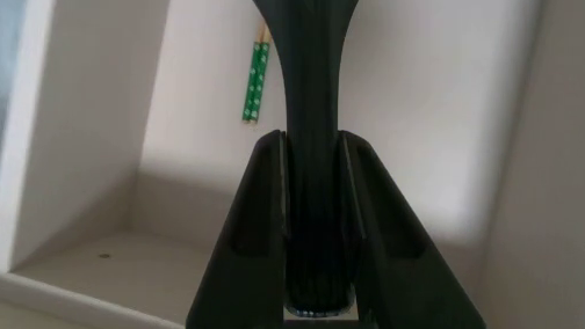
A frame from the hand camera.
[request] Which of the two, the spot at pixel (555, 117) or the spot at pixel (579, 210), is further from the camera?
[reply] The spot at pixel (555, 117) sits farther back.
[request] I need to know: is the spot at pixel (432, 4) nearer the camera than the spot at pixel (504, 279) is? (Y/N)
[reply] N
[request] Work out how far the spot at pixel (189, 269) is from the camera's viewpoint. Use millimetres.
[reply] It's about 314 mm away.
[request] How far away does the spot at pixel (48, 74) sit from the point where this was shot in millimetres?
[reply] About 232 mm from the camera.
